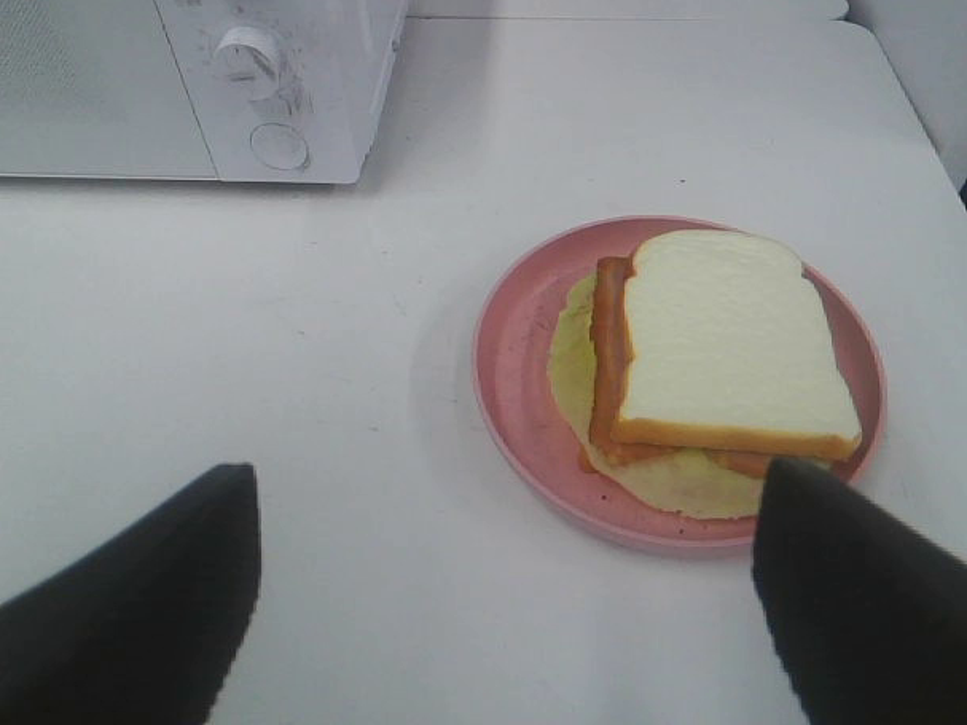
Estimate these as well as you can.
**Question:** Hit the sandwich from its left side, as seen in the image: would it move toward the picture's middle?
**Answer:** No

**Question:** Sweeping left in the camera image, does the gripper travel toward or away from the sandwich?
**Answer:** Away from

